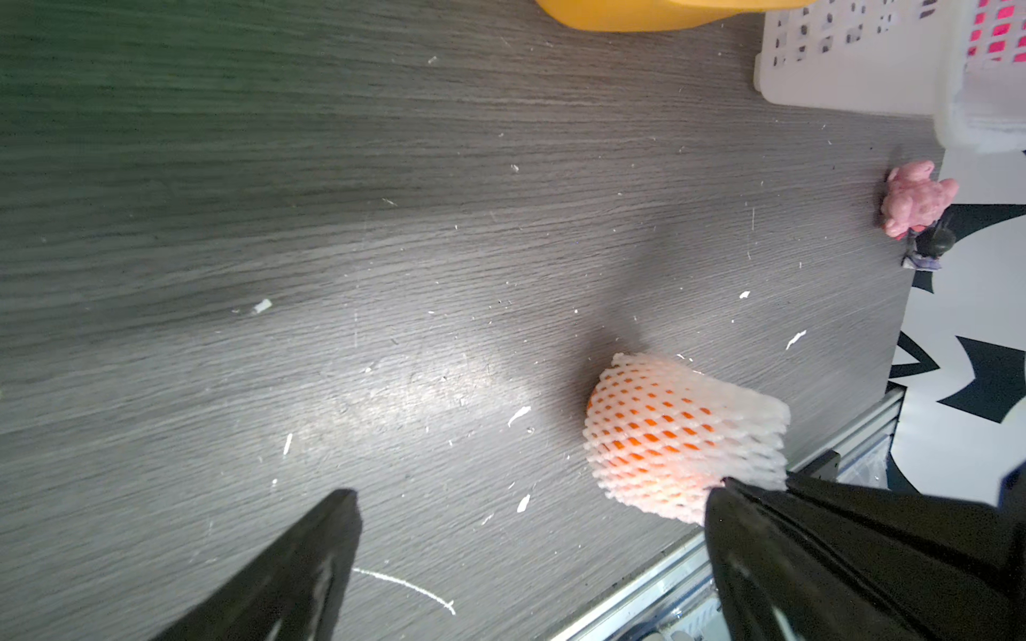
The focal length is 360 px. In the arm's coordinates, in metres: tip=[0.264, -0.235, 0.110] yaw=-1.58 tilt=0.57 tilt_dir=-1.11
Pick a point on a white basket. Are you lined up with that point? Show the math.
White basket: at (878, 56)
Spot straight below the gripper: (427, 379)
Offset right in the picture: about 0.202 m
Offset up in the picture: about 0.142 m
Picture right, in the arm's axes = (cos(yaw), sin(yaw)) = (cos(-1.58), sin(-1.58)) = (-0.009, -1.000)
Picture up, in the arm's axes = (-sin(yaw), cos(yaw)) = (1.000, -0.009)
Move = offset right * picture right + offset up * picture up = 0.202 * (-0.009, -1.000) + 0.142 * (1.000, -0.009) = (0.140, -0.203) m
Target = tip + move = (0.264, -0.235) + (0.140, -0.203) = (0.404, -0.438) m
Length of the move = sqrt(0.140^2 + (-0.203)^2) = 0.247 m
Lined up (within 0.02 m)? 0.247 >= 0.02, so no
